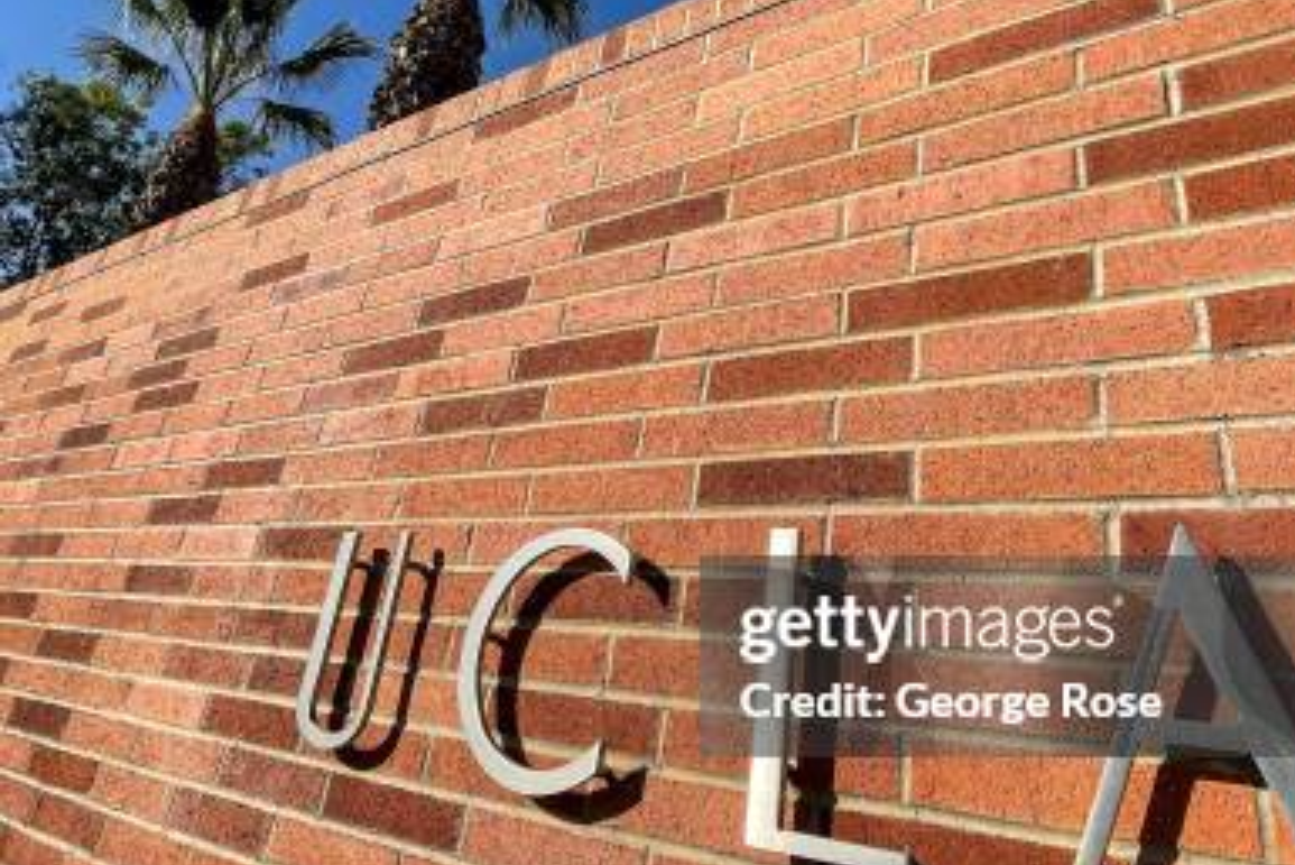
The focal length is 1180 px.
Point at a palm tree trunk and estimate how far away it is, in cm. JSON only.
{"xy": [432, 48], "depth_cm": 455.2}
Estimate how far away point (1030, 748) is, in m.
0.94
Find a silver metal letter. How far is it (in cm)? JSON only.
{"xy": [1273, 765], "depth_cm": 82.7}
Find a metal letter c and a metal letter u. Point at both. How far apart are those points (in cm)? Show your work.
Metal letter c: at (472, 668), depth ≈ 126.4 cm
Metal letter u: at (327, 644), depth ≈ 144.9 cm
Offset in the image plane ≈ 22.6 cm
Depth offset = 144.9 - 126.4 = 18.5 cm
Total distance = sqrt(offset in the image plane^2 + depth offset^2) = sqrt(22.6^2 + 18.5^2) = 29.2 cm
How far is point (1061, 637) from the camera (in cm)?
96.9
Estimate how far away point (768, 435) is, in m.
1.22
